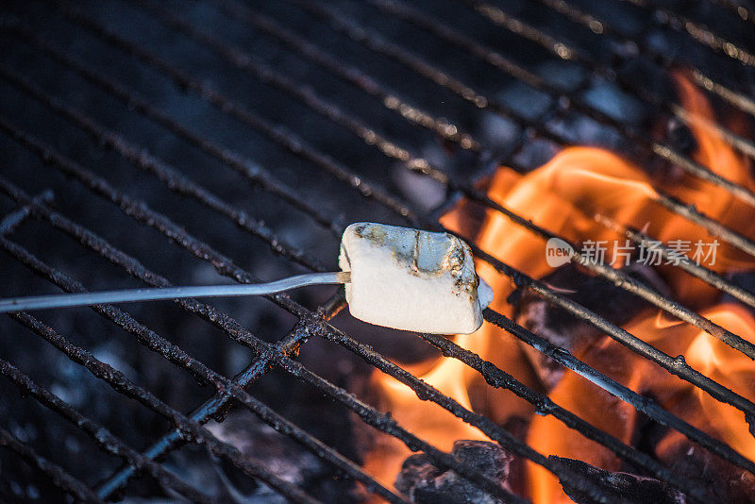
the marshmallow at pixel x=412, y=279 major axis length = 39 millimetres
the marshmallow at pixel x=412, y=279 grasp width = 26 millimetres
